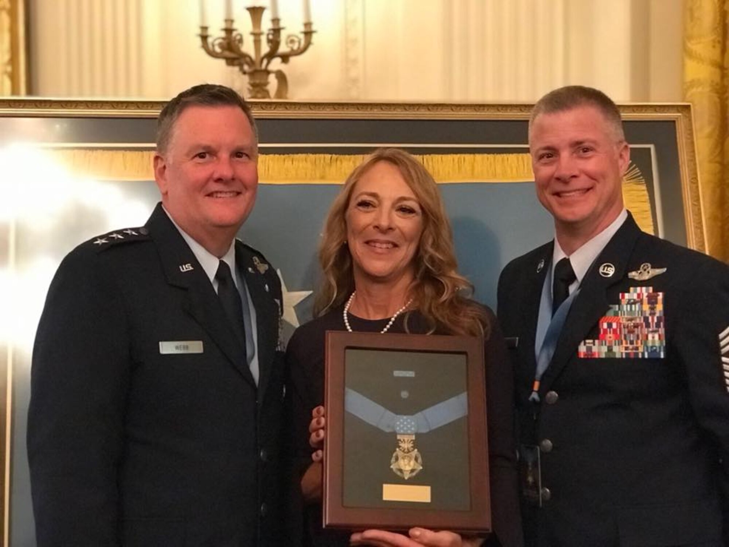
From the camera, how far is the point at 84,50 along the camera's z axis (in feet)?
13.0

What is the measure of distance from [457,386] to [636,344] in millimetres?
430

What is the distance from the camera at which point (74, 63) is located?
155 inches

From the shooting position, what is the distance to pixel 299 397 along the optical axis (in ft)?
8.29

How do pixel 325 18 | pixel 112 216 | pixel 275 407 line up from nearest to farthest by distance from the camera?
pixel 275 407 < pixel 112 216 < pixel 325 18

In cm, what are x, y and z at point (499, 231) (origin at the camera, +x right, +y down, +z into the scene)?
(43, -13, 320)

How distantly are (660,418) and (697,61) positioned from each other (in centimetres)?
183

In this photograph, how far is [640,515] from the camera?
7.41ft

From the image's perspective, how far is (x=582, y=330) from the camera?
2357mm

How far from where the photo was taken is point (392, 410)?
223 centimetres

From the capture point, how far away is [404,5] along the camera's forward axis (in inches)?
158

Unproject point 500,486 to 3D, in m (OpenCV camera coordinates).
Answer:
(0.31, 0.48, 2.31)

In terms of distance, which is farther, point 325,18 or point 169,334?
point 325,18

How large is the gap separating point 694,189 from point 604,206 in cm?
94

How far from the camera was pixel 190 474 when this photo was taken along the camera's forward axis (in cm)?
222

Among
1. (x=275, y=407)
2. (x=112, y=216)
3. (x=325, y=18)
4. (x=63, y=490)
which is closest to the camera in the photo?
(x=63, y=490)

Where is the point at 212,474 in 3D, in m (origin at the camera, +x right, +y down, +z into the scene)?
(-0.34, 0.45, 2.25)

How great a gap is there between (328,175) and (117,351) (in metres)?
1.17

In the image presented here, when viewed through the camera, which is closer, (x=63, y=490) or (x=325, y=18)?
(x=63, y=490)

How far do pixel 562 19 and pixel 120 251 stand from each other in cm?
238

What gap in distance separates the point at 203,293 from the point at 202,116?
0.42 m

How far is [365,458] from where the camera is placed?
2180 millimetres

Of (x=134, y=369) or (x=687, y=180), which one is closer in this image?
(x=134, y=369)
